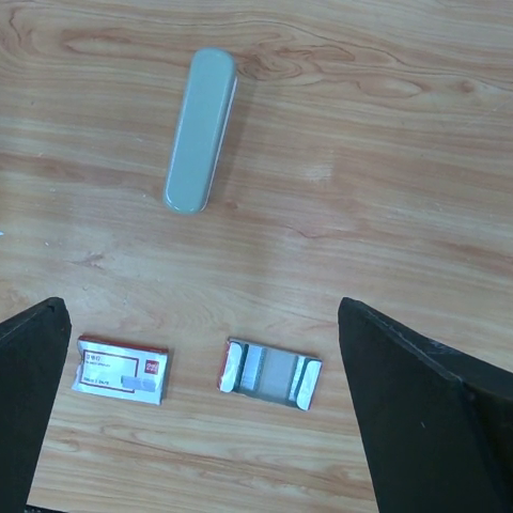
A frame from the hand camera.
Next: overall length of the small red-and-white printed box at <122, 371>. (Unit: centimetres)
6.4
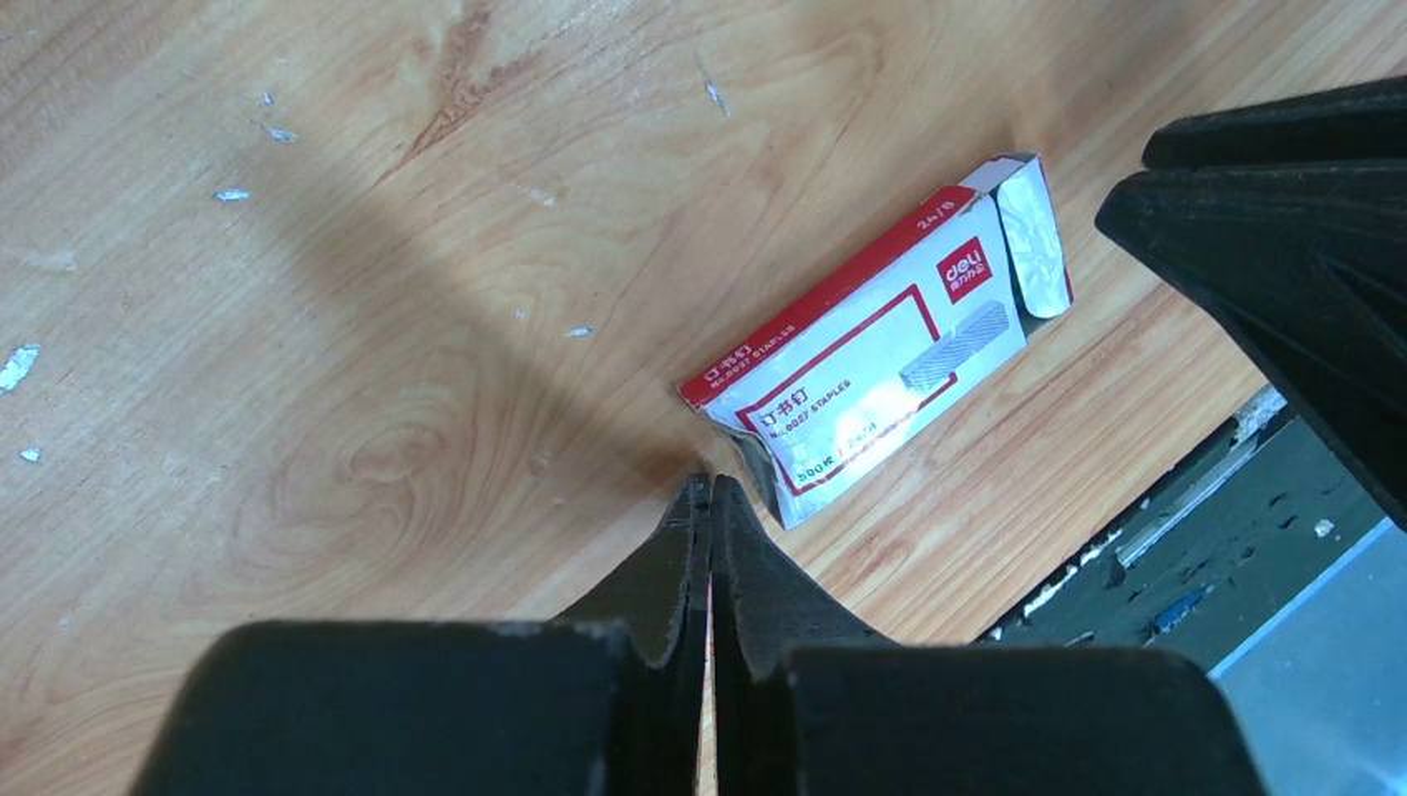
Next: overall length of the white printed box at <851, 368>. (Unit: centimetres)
7.6
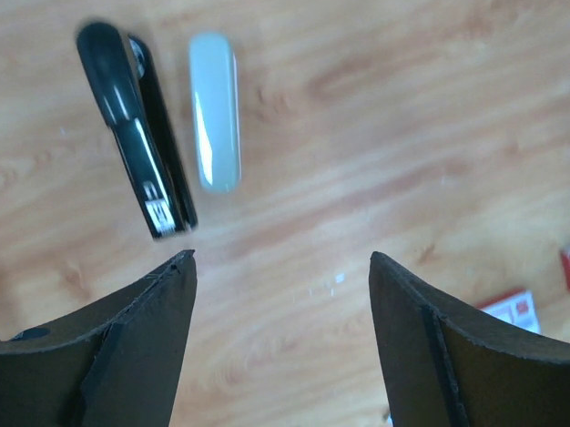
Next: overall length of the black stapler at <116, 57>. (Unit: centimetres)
13.9
